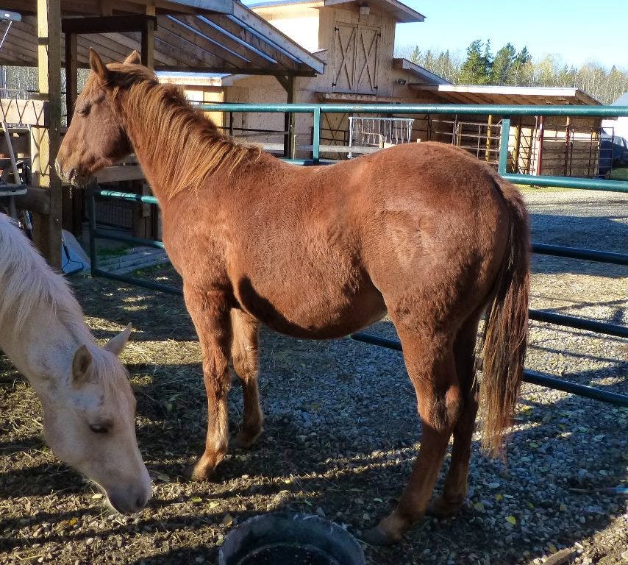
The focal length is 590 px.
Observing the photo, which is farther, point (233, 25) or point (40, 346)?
point (233, 25)

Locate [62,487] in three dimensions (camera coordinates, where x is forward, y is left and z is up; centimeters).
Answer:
(294, 126, -102)

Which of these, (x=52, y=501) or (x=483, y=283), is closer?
(x=483, y=283)

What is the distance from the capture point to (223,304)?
300cm

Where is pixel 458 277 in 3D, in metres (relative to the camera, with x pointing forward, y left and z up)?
(2.28, -0.56, 0.02)

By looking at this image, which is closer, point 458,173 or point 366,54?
point 458,173

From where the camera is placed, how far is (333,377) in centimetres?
435

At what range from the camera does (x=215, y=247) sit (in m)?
2.92

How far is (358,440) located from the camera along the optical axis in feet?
11.3

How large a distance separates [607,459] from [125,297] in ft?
15.1

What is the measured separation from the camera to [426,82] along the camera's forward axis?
20.1 metres

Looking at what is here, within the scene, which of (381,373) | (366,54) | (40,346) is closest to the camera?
(40,346)

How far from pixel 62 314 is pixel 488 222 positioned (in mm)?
1744

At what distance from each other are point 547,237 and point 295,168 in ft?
27.7

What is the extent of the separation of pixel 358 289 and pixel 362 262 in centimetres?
14

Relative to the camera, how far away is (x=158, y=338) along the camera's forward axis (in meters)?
5.03

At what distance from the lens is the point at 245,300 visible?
2.92 m

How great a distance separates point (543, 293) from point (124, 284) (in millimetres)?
4752

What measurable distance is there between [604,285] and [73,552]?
6.78m

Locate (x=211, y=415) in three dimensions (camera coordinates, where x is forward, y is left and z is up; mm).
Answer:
(3141, 548, -708)

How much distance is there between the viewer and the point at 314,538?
7.89ft

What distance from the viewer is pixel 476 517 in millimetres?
2770

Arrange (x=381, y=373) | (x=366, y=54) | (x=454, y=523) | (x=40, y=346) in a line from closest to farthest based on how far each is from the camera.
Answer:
(x=40, y=346) → (x=454, y=523) → (x=381, y=373) → (x=366, y=54)
